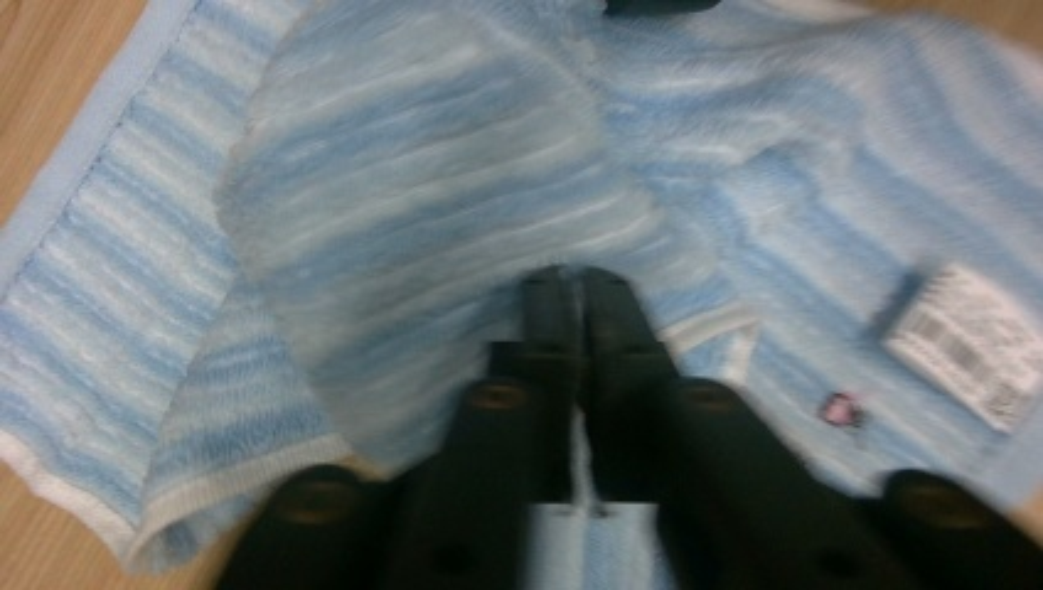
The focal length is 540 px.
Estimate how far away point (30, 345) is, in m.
0.16
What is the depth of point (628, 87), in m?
0.14
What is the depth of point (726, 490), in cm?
5.5
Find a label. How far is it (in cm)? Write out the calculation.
Location: (972, 345)
Edge pixels: (944, 387), (1009, 298)
Span in the image = sqrt((1009 - 944)**2 + (387 - 298)**2) = 110 px
Real span ~ 2.8 cm
Depth = focal length * real span / span in the image = 540 * 2.8 / 110 = 13.7 cm
